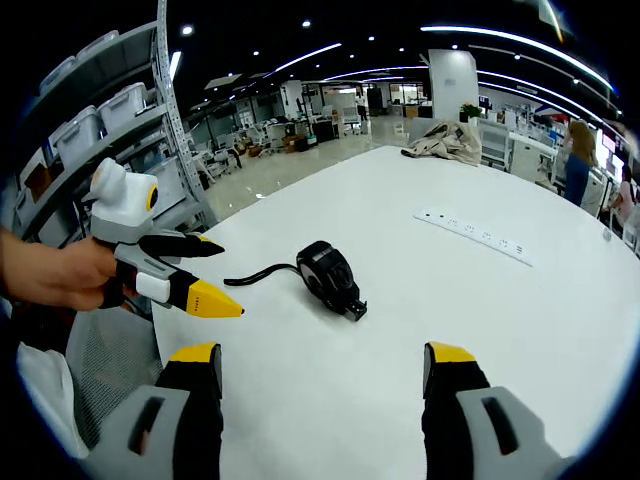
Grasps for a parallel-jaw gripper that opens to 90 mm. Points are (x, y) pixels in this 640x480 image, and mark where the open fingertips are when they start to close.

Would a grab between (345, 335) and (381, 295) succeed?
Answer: No

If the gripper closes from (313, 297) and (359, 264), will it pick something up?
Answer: Yes

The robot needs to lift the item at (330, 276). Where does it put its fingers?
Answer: [[301, 285], [360, 266]]

